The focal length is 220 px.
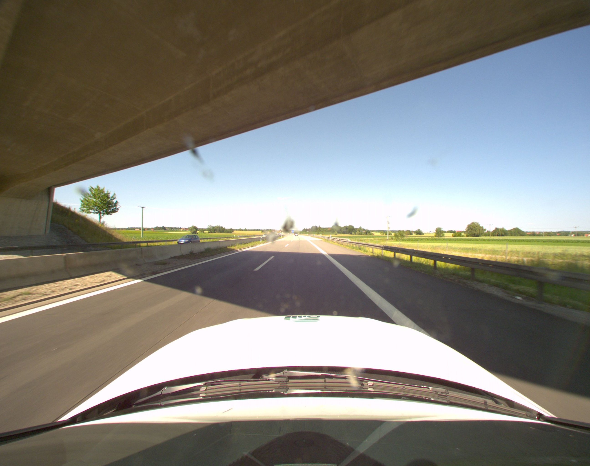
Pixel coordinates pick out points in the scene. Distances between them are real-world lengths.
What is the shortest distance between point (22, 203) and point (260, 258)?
26.2 m

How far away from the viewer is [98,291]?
614cm

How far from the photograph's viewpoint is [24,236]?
2256 centimetres

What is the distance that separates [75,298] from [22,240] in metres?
26.5

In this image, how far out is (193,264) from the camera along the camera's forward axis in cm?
1194

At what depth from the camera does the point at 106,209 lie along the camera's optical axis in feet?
111

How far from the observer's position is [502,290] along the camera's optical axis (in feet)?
19.6

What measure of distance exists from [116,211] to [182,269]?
34.4 metres

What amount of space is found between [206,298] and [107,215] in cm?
4093

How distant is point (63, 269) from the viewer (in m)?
7.38

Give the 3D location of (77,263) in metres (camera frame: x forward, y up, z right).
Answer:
(7.86, -1.12, -7.89)

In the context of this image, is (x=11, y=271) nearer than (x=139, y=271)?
Yes

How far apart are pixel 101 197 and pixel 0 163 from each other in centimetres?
2063

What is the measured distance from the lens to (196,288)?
6.39m

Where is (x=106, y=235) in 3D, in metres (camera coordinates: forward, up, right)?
(31.24, -0.50, -27.21)

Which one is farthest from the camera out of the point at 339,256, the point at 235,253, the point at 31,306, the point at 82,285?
the point at 235,253

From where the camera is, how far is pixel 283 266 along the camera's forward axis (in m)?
10.5

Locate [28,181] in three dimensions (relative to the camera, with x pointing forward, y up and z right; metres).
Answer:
(17.71, 4.02, -21.74)

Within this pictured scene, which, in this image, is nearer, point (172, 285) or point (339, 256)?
point (172, 285)

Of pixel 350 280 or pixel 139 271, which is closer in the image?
pixel 350 280

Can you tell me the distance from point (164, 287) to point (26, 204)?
28.2m

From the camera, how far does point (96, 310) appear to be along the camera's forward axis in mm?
4568

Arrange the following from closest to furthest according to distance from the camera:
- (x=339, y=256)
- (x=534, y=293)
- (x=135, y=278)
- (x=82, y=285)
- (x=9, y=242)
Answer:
(x=534, y=293)
(x=82, y=285)
(x=135, y=278)
(x=339, y=256)
(x=9, y=242)
